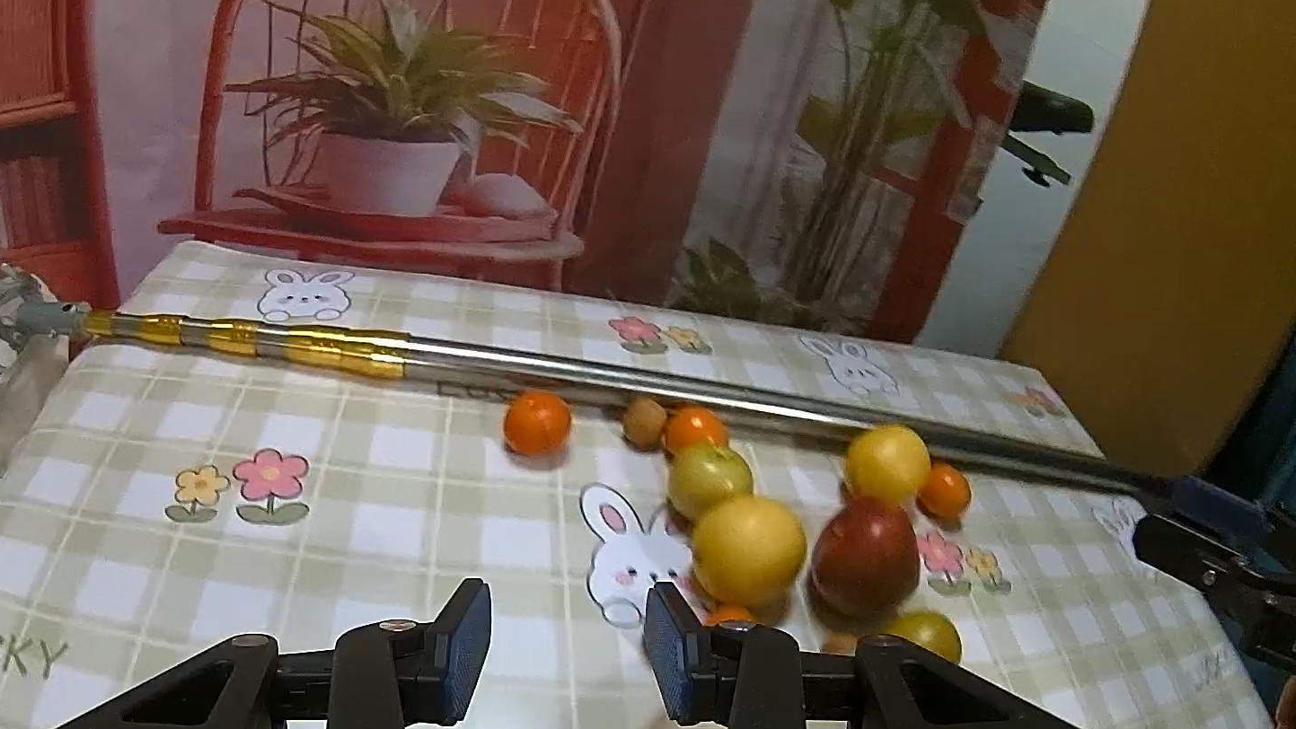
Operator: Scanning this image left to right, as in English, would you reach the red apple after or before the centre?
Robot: after
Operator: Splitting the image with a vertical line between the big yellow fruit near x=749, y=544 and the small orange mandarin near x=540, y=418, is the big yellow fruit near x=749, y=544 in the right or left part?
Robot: right
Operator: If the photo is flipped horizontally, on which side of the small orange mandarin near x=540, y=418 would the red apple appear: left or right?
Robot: left
